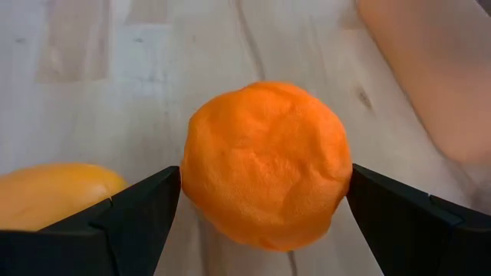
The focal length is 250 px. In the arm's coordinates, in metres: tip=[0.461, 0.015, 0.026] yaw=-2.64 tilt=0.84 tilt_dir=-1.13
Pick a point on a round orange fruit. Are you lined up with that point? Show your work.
Round orange fruit: pixel (267, 164)
Spot straight below the gripper: (268, 178)
Error right in the image ≈ -0.005 m
Error up in the image ≈ -0.002 m
Image right, in the arm's axes = (cos(yaw), sin(yaw)) = (cos(-2.64), sin(-2.64)) = (-0.877, -0.481)
Image up, in the arm's axes = (-sin(yaw), cos(yaw)) = (0.481, -0.877)
Move = error right * image right + error up * image up = -0.005 * (-0.877, -0.481) + (-0.002) * (0.481, -0.877) = (0.003, 0.004) m
New position = tip + move = (0.461, 0.015) + (0.003, 0.004) = (0.464, 0.019) m
Distance to move = sqrt(0.003^2 + 0.004^2) = 0.005 m
Lined up (within 0.02 m)? 0.005 < 0.02, so yes
